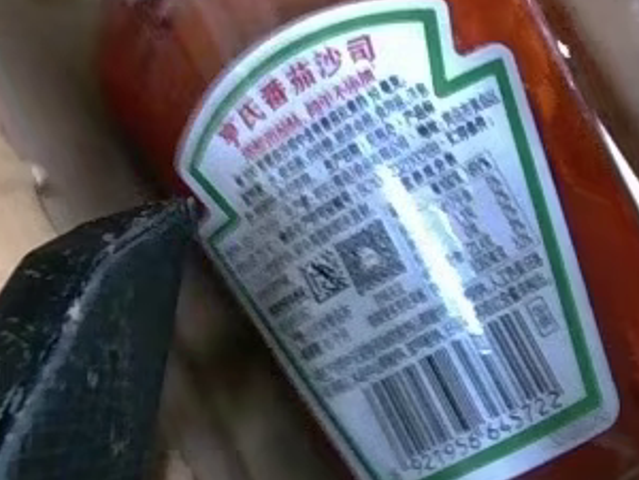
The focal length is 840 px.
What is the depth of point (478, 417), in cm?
9.7
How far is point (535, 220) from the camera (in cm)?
9.6
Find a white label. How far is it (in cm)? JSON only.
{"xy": [367, 165], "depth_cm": 9.9}
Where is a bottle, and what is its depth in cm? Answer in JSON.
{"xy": [333, 62], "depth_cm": 9.9}
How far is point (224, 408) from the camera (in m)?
0.099
